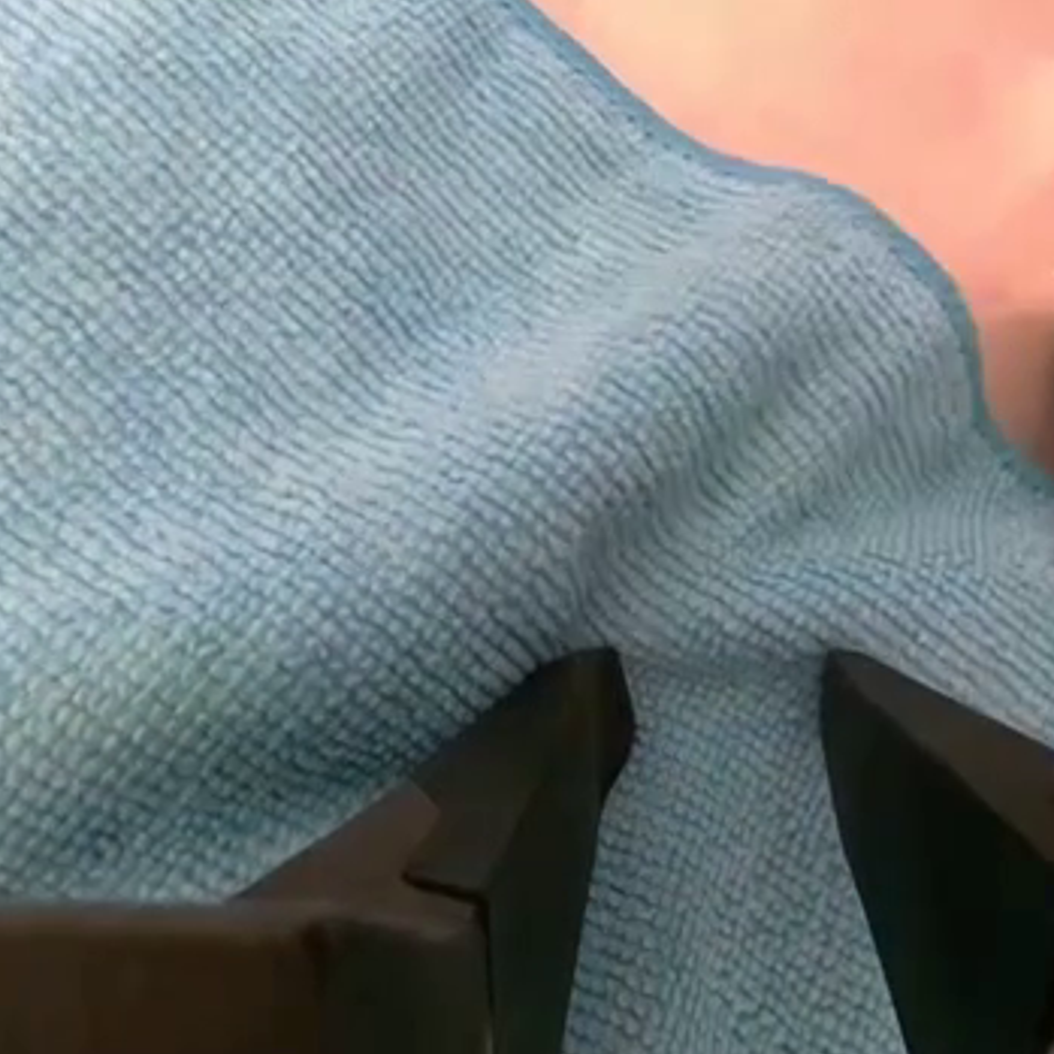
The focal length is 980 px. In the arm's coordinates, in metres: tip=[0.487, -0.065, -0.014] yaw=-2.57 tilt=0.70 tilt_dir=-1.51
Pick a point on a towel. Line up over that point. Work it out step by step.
Towel: at (717, 599)
Going straight down, the gripper lands at: (708, 713)
Offset right in the picture: about -0.002 m
Offset up in the picture: about 0.012 m
Picture right, in the arm's axes = (cos(yaw), sin(yaw)) = (cos(-2.57), sin(-2.57)) = (-0.841, -0.541)
Picture up, in the arm's axes = (-sin(yaw), cos(yaw)) = (0.541, -0.841)
Move = offset right * picture right + offset up * picture up = -0.002 * (-0.841, -0.541) + 0.012 * (0.541, -0.841) = (0.008, -0.009) m
New position = tip + move = (0.487, -0.065) + (0.008, -0.009) = (0.495, -0.074) m
Distance to move = sqrt(0.008^2 + (-0.009)^2) = 0.012 m
Lined up to begin with (within 0.02 m)? 0.012 < 0.02, so yes
